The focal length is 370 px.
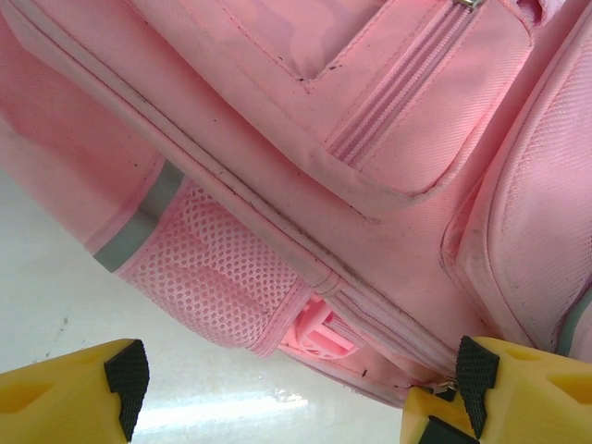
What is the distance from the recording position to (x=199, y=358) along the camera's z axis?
201 millimetres

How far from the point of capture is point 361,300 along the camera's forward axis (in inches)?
5.47

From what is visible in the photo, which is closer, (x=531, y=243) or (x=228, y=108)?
(x=228, y=108)

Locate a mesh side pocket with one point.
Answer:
(208,268)

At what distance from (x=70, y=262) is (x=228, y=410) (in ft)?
0.392

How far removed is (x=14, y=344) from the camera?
0.526 ft

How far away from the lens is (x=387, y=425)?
0.271 meters

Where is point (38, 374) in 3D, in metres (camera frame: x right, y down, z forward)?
(-0.052, 0.031, 0.072)

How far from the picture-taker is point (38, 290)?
16.4cm

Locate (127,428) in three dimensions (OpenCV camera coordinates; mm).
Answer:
(-40, 49, 85)

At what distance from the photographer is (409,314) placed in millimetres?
147

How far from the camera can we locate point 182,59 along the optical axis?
111 mm

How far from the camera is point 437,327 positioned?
0.501 feet

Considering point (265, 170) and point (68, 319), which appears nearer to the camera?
point (265, 170)

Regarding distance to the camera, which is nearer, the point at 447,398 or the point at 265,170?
the point at 265,170

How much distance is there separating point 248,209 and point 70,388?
0.233ft

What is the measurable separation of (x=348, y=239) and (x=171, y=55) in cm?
8.5

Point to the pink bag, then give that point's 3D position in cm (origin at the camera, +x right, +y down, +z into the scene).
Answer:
(278,139), at (-0.6, -2.7, 12.0)

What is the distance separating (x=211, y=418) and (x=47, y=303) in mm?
107
